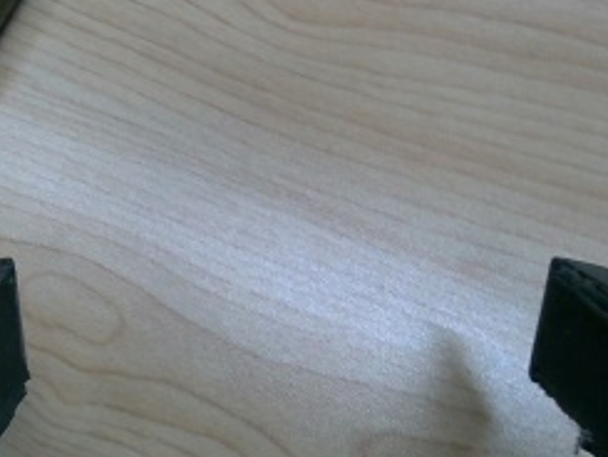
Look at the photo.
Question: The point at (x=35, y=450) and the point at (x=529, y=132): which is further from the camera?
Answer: the point at (x=529, y=132)

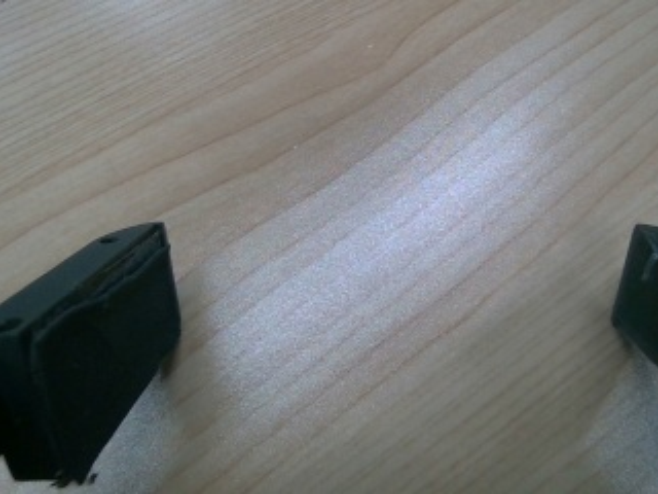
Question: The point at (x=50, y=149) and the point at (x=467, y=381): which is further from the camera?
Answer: the point at (x=50, y=149)

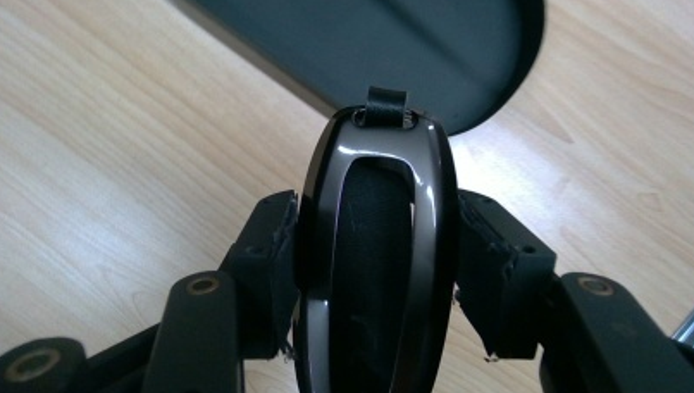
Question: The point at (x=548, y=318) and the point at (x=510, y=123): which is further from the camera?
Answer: the point at (x=510, y=123)

